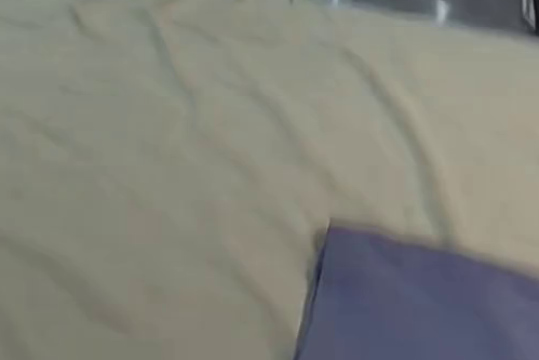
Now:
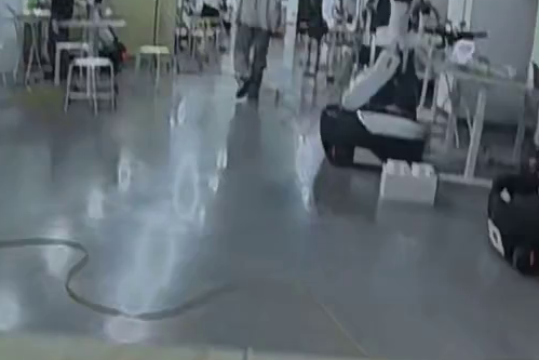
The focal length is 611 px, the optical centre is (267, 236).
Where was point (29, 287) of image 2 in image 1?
hidden
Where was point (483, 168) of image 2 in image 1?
out of view
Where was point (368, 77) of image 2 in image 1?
out of view
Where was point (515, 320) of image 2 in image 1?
out of view
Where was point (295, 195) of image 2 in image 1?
out of view
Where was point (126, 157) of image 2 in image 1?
out of view
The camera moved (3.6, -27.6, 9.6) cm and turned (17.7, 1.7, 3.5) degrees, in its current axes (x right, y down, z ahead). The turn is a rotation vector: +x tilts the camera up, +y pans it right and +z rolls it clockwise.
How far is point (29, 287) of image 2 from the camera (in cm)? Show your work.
In image 1: hidden, so can't triangulate
Depth by eye ≈ 208.9 cm
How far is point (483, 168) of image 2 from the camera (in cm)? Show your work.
In image 1: out of view, so can't triangulate
Depth by eye ≈ 402.2 cm
